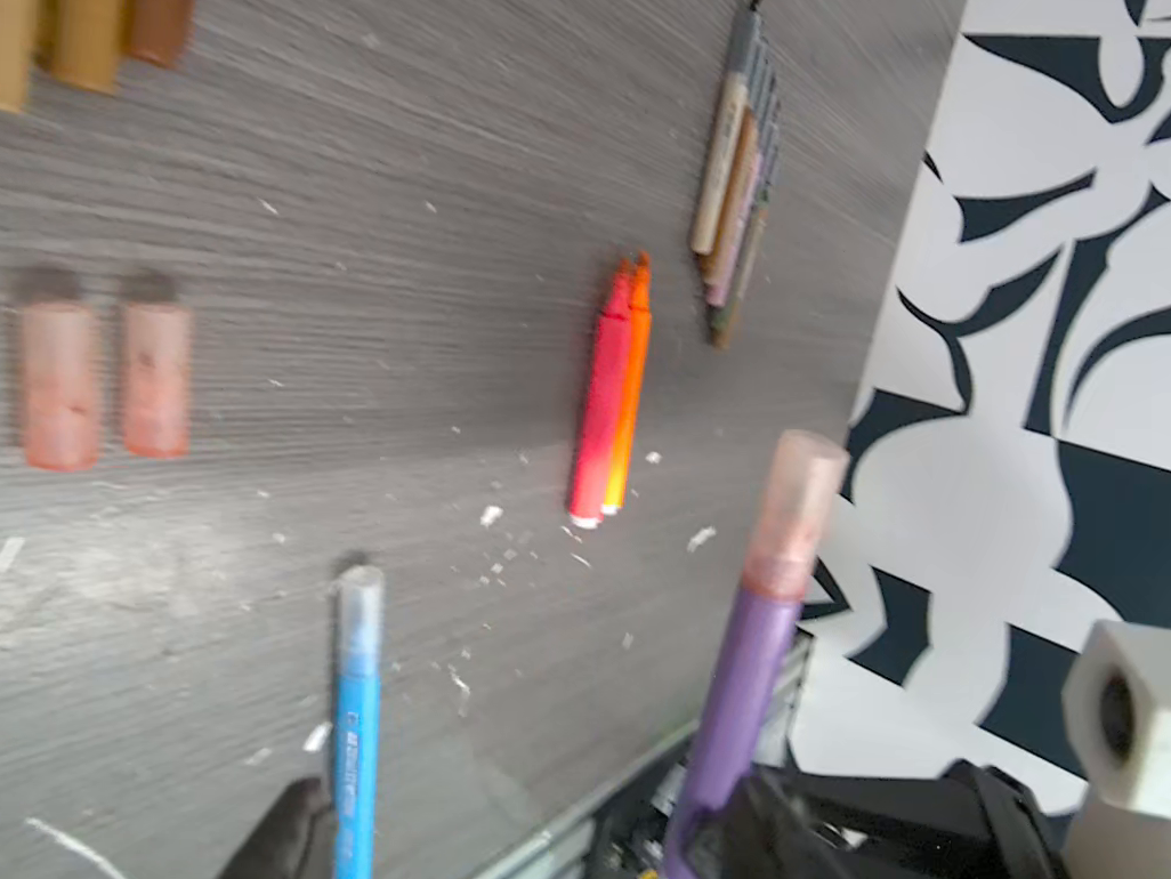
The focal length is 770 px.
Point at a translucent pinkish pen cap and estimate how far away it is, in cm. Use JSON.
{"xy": [809, 465], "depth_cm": 16.8}
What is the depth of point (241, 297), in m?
0.217
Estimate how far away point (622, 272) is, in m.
0.348
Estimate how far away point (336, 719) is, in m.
0.288
